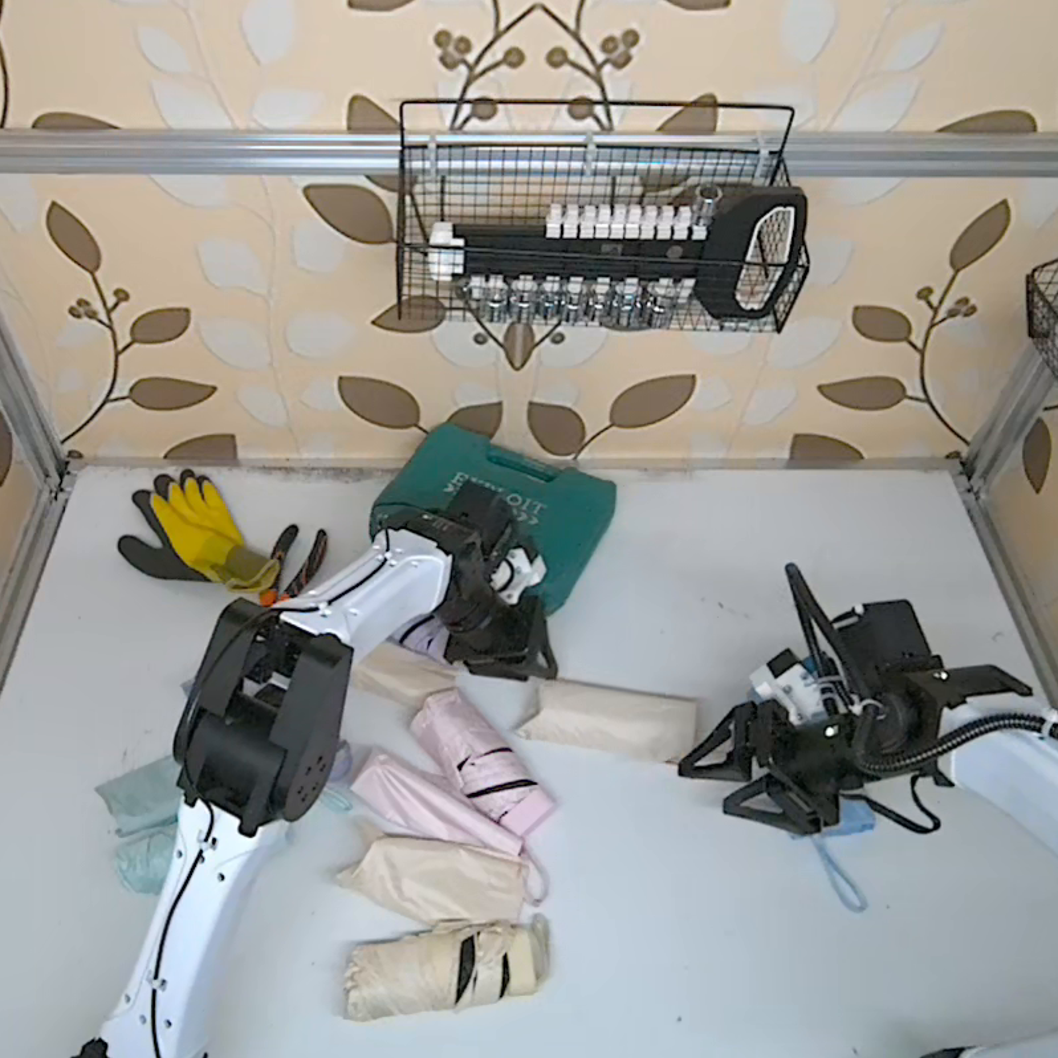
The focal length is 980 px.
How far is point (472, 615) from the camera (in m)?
0.902
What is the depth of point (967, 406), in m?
1.201
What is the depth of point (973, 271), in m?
1.046
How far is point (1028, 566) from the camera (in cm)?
118.5
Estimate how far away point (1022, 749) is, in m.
0.574
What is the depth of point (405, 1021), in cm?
80.1
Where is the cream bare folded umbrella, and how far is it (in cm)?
(450, 963), 80.9 cm
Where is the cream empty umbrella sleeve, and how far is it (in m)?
(443, 873), 0.882 m
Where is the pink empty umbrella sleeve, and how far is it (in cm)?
(403, 802), 90.7 cm
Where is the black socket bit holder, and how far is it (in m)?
(747, 251), 0.853 m
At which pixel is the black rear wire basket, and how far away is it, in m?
(550, 215), 0.823 m
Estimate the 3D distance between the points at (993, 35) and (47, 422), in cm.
109.2
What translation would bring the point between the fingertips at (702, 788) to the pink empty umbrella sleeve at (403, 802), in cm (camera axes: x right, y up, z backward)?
-26.5, -2.4, -4.7
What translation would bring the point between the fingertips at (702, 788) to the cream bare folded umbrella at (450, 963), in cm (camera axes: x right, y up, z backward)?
-22.2, -13.3, 5.1
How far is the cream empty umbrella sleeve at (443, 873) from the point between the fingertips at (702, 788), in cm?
24.3
